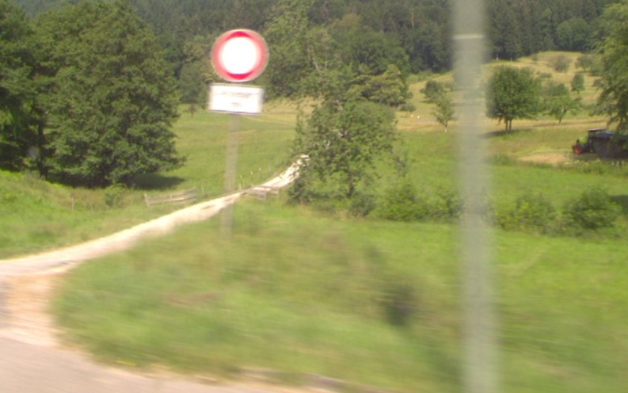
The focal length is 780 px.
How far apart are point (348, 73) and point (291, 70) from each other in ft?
12.5

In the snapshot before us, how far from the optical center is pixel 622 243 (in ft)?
120

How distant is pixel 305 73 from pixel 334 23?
3.67 metres

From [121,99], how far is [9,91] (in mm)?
10422

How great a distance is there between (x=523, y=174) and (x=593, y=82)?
11.7m

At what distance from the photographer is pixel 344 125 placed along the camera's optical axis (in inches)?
1894

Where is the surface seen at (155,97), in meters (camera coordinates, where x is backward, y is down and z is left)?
(-70.46, -8.82, 14.63)

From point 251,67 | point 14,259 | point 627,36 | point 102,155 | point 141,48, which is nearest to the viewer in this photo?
point 251,67

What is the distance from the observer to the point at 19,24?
72617 mm

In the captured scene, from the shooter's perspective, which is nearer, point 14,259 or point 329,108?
point 14,259

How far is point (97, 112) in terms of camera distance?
248 feet

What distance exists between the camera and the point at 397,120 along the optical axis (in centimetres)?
4976

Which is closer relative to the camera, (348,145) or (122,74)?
(348,145)

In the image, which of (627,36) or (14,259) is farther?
(627,36)

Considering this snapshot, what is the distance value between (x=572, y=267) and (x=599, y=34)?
51.7 m

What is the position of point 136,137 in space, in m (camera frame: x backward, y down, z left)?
(-72.28, -5.40, 16.77)

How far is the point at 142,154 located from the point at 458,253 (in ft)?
151

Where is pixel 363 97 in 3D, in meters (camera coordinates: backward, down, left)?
(-50.32, -6.18, -3.15)

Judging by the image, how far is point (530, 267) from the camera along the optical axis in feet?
87.8

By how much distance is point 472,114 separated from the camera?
384 cm

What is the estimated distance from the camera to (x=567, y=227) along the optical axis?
39034mm

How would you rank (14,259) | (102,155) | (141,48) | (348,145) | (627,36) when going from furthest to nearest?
(102,155)
(141,48)
(627,36)
(348,145)
(14,259)

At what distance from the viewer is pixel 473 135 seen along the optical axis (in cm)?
385
